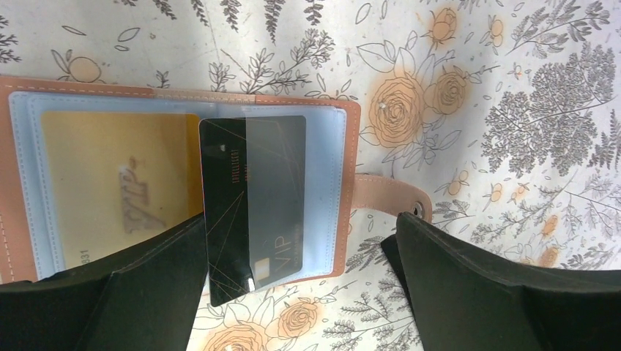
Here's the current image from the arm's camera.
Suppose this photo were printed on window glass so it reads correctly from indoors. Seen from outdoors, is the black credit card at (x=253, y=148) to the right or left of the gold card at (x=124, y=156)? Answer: Left
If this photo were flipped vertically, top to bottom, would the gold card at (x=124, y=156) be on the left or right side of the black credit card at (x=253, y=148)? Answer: Left
